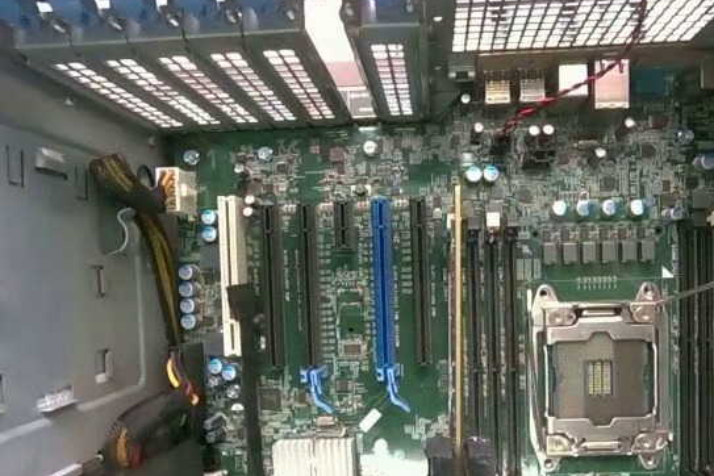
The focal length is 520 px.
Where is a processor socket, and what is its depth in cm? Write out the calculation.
Position in the image: (600, 353)
Opposite edges: (599, 303), (601, 456)
Span in pixels = √((601 − 599)² + (456 − 303)²) = 153 px
Real span ≈ 8.3 cm
Depth = focal length × real span / span in pixels = 520 × 8.3 / 153 = 28.2 cm
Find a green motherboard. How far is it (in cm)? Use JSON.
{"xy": [597, 208], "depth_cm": 28.1}
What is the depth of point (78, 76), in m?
0.204
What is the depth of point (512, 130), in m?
0.262
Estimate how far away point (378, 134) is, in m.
0.285
